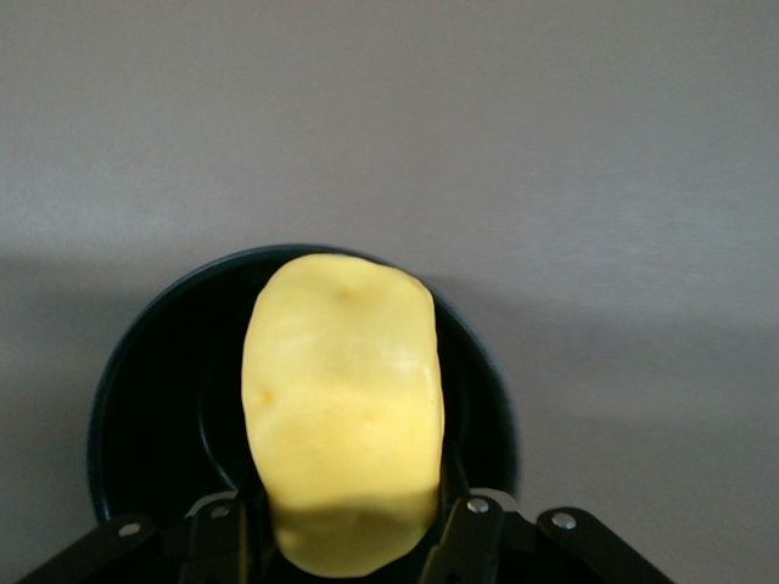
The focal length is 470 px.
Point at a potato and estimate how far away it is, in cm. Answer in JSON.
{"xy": [342, 371], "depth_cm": 11.6}
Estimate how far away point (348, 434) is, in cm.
11.8
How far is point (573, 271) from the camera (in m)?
0.260
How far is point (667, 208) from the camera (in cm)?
25.8
